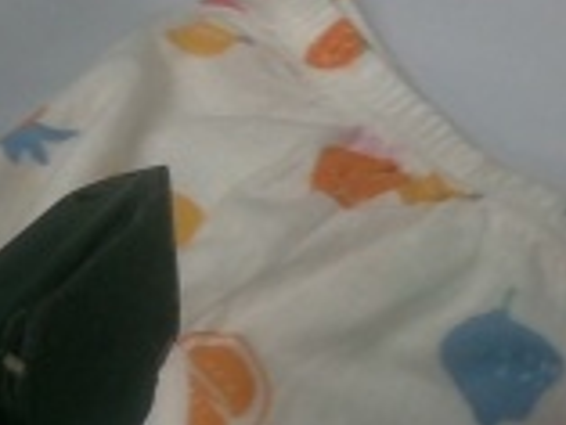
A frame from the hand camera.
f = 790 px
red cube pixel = no red cube in this image
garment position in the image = (459,351)
